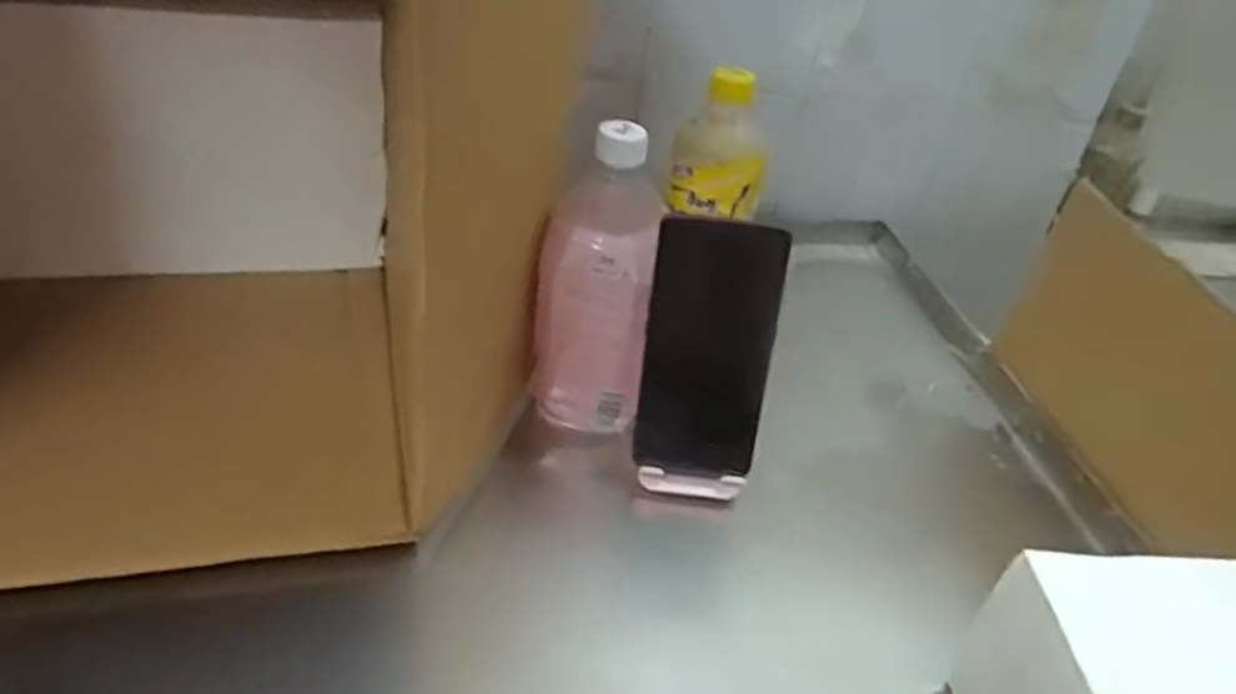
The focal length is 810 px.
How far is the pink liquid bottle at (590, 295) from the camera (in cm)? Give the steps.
Edge pixels: (619, 119), (573, 430)
Real span across the line of sight ≈ 20.2 cm
Span in the image = sqrt((619 - 573)^2 + (430 - 119)^2) = 314 px
Depth = focal length * real span / span in the image = 810 * 20.2 / 314 = 52.1 cm
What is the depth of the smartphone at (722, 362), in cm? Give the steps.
Edge pixels: (723, 219), (690, 475)
Real span across the line of sight ≈ 15.6 cm
Span in the image = sqrt((723 - 690)^2 + (475 - 219)^2) = 258 px
Depth = focal length * real span / span in the image = 810 * 15.6 / 258 = 49.0 cm
